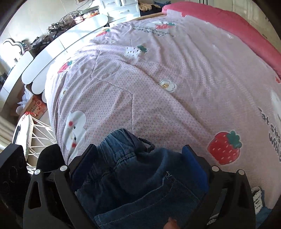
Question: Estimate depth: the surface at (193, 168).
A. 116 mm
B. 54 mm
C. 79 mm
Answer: C.

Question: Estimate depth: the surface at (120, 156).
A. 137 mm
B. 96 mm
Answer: B.

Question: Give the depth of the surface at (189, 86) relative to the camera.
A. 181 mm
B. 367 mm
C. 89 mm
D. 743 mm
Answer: A.

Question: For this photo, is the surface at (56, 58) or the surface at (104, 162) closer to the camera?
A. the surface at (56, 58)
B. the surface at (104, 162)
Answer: B.

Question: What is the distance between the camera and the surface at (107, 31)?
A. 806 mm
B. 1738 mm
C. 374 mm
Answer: C.

